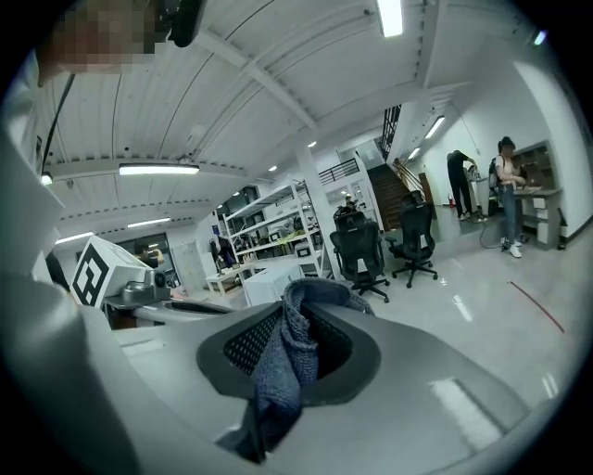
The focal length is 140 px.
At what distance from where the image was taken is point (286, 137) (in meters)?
2.444

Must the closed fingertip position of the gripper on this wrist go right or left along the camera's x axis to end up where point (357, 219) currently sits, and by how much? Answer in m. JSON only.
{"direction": "right", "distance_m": 0.653}

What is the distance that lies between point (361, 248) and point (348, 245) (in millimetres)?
147

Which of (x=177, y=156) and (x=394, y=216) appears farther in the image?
(x=394, y=216)

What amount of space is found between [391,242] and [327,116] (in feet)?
7.544

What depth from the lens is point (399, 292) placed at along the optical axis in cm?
142.1

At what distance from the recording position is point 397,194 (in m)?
4.218

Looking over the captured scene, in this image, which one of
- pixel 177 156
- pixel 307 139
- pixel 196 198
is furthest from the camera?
pixel 196 198

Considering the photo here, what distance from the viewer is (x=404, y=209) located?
1.335 metres

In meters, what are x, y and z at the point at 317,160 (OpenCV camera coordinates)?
(1.371, -4.169, 7.516)

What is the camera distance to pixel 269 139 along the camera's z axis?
2.304m

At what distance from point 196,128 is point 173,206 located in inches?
117.57

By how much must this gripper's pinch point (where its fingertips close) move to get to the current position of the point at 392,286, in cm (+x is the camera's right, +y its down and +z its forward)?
(134.9, 66.6, 150.4)

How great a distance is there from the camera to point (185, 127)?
1.304m

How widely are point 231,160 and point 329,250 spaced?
2582mm

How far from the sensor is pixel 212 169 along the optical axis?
2.373 meters

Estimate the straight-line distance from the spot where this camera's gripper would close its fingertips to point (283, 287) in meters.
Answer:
1.667

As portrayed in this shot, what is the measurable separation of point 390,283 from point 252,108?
10.056 ft

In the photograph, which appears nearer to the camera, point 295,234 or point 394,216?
point 295,234

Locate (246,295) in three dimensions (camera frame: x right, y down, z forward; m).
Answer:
(-0.675, 0.901, 1.879)

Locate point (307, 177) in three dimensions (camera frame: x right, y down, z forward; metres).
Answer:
(0.246, -1.009, 2.440)

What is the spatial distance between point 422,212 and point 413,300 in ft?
3.237

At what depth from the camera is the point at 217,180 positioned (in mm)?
3047

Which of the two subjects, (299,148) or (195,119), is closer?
(195,119)

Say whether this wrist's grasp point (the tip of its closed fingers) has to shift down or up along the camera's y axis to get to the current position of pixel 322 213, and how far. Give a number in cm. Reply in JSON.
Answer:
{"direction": "up", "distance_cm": 39.2}

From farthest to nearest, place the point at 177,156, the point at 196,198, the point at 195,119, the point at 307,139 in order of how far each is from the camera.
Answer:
the point at 196,198
the point at 307,139
the point at 177,156
the point at 195,119

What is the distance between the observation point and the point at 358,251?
1455 millimetres
